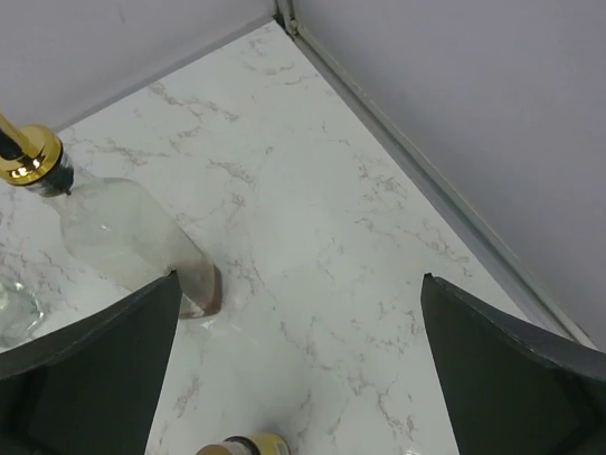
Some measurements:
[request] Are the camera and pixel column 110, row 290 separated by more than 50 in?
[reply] No
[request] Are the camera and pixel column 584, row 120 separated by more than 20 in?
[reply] No
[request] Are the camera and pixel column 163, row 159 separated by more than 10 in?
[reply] Yes
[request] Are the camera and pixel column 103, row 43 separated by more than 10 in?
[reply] Yes
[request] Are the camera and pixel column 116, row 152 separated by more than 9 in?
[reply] Yes
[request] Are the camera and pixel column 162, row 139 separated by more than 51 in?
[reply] No
